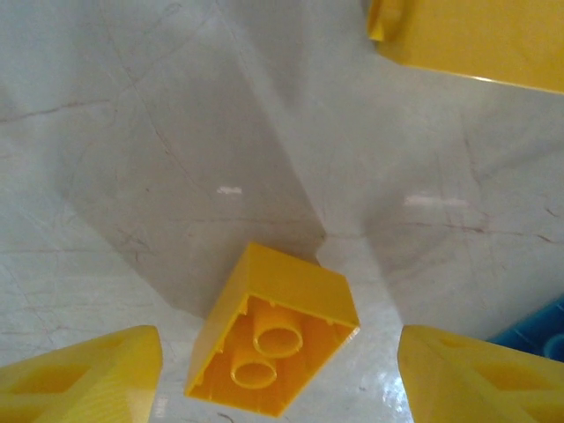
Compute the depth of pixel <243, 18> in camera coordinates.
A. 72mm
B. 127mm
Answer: A.
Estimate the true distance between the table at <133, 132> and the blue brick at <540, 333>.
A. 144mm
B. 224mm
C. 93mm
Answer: A.
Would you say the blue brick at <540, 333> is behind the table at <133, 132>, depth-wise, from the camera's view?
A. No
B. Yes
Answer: B.
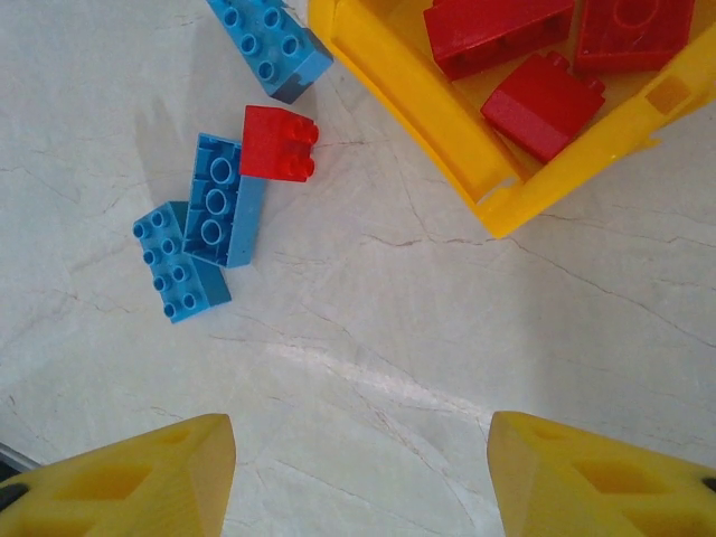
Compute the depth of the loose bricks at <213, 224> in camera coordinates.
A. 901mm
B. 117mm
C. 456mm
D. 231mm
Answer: D.
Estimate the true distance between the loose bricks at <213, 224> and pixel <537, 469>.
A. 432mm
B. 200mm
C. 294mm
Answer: B.
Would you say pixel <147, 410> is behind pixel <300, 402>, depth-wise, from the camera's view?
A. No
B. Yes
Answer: B.
